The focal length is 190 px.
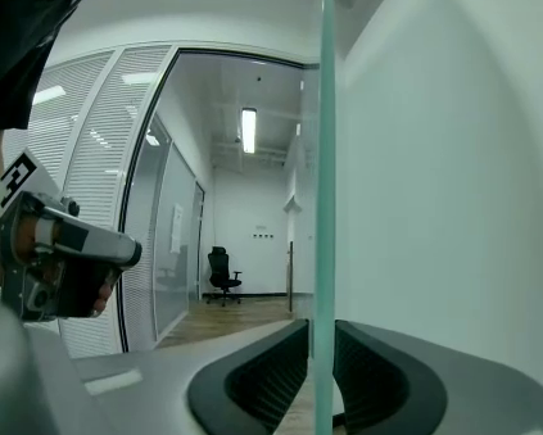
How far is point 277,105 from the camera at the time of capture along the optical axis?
2831 millimetres

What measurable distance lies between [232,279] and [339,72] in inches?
146.60

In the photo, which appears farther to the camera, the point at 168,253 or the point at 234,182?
the point at 234,182

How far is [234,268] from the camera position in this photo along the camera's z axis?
13.023 ft

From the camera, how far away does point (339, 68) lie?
1019mm

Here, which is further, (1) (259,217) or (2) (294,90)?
(1) (259,217)

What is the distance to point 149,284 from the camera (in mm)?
1701

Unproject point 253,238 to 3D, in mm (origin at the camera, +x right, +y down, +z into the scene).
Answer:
(-378, 421, 4094)

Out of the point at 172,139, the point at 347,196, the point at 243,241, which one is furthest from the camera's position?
the point at 243,241

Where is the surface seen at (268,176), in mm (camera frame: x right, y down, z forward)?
(-70, -892, 4275)

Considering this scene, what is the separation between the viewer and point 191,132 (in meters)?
2.565

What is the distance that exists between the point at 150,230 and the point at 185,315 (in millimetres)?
1637

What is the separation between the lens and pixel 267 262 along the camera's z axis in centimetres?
406.7

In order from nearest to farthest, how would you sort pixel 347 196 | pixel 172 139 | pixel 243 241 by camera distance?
pixel 347 196 → pixel 172 139 → pixel 243 241

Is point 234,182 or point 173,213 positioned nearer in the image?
point 173,213

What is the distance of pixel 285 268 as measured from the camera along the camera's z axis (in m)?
4.086

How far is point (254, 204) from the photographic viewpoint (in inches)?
164.80

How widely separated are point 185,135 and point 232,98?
969 mm

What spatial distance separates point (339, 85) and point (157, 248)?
6.850 ft

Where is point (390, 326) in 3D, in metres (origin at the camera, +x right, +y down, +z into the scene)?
(0.402, 0.389, 0.528)

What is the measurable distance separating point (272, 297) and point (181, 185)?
2817mm

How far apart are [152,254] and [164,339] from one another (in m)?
0.971

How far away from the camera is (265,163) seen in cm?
429.5
